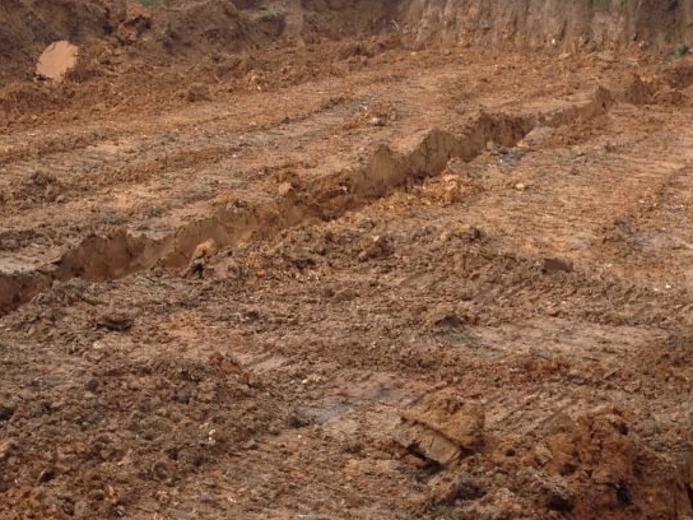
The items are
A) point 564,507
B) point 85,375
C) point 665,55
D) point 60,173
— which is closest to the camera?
point 564,507

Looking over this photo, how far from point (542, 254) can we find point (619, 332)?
152cm

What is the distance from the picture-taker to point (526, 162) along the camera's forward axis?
41.5ft

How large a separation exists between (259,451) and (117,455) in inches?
26.4

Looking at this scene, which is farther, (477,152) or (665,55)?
(665,55)

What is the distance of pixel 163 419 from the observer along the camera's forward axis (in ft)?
22.4

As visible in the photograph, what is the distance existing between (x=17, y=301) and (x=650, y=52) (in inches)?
459

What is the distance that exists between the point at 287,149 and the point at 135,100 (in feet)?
10.2

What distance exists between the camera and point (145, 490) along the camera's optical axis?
6.15 metres

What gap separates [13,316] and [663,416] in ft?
12.7

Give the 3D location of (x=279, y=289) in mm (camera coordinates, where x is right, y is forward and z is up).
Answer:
(-436, 8961, -196)

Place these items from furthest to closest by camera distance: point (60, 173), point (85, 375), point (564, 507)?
point (60, 173) → point (85, 375) → point (564, 507)

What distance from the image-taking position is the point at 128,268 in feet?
31.7

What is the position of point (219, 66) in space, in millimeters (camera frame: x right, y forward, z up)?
(-1610, 17466, 2454)

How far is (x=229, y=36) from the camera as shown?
18938 millimetres

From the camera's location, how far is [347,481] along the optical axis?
628 centimetres

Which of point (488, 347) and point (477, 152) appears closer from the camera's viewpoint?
point (488, 347)

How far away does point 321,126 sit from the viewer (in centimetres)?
1405

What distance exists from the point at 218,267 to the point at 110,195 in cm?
224

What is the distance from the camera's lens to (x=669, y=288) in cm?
913

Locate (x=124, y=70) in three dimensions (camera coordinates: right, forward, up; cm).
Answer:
(-271, 1675, 230)

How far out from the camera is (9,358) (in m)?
7.63
